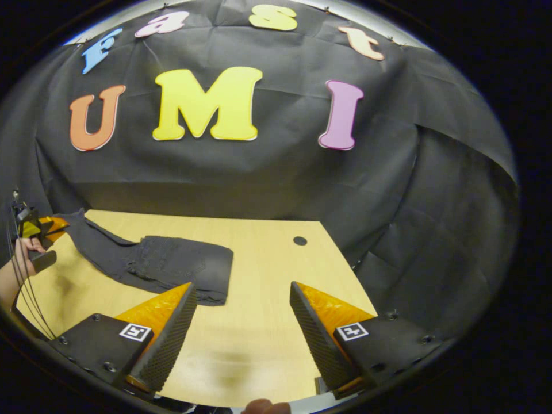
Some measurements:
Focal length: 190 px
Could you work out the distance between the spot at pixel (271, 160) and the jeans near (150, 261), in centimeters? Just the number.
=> 52.5
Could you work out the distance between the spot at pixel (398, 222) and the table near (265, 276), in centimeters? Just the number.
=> 73.7
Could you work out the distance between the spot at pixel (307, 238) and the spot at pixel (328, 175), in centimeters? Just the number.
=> 28.8
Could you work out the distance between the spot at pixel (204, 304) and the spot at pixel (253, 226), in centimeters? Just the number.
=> 40.6
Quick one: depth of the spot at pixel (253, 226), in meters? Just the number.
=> 0.716
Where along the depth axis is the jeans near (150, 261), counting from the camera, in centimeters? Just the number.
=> 40.1
